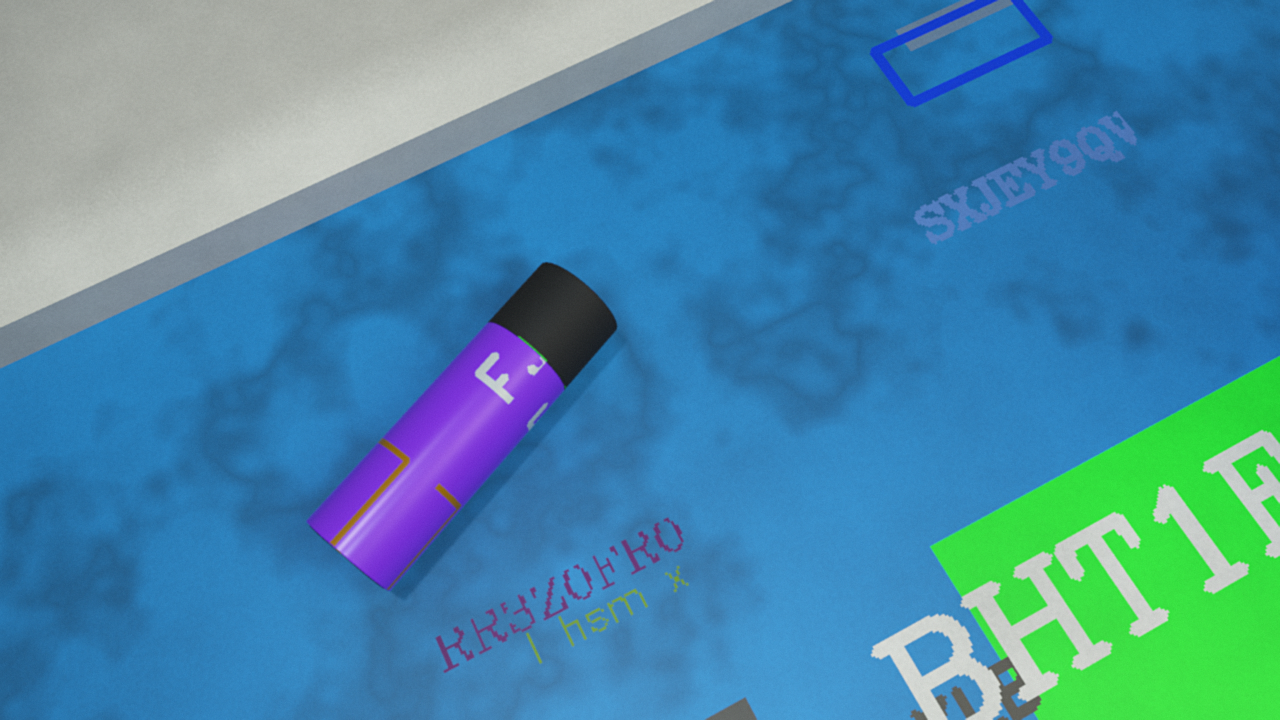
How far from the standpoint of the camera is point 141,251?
0.226 metres

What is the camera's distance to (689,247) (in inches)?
9.35

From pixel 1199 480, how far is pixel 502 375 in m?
0.142

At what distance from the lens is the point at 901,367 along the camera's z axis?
0.226 m

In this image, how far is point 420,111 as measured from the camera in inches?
9.32

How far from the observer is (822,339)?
0.750ft

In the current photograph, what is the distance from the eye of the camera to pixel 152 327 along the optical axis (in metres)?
0.234

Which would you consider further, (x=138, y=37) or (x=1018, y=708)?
(x=138, y=37)

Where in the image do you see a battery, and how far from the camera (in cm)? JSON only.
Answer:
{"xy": [464, 425], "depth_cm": 20.2}

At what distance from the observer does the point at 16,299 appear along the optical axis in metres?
0.222

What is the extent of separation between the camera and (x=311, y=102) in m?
0.238

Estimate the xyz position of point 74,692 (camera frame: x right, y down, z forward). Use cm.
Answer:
(-11.0, 6.5, 20.5)

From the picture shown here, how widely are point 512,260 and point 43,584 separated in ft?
0.382

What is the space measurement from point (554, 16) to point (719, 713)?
0.517 feet

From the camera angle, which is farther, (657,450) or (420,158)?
(420,158)

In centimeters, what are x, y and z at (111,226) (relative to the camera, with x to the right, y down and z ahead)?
(-11.4, -2.9, 22.8)

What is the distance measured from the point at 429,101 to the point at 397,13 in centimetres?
2.6
